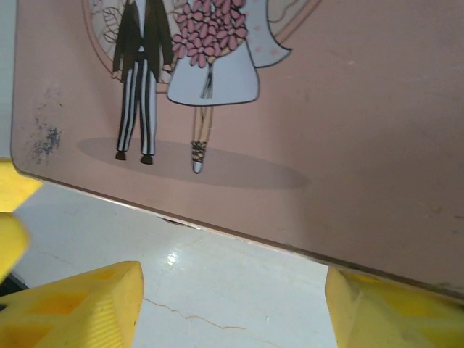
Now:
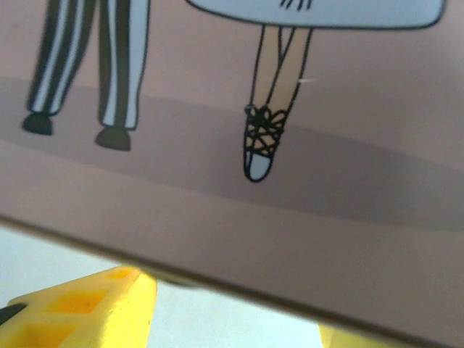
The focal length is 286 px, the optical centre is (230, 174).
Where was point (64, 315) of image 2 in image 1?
on the gripper
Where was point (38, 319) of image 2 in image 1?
on the gripper
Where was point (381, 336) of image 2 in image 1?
on the gripper
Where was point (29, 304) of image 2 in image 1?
on the gripper
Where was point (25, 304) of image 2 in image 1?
on the gripper
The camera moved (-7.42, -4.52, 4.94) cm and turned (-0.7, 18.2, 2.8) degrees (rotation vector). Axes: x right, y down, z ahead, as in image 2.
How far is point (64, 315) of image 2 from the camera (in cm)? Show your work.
Same point in image 1: it moves with the camera, so can't triangulate
Estimated depth ≈ 6.1 cm
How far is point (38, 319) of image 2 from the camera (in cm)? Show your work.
Same point in image 1: it moves with the camera, so can't triangulate
Estimated depth ≈ 5.9 cm
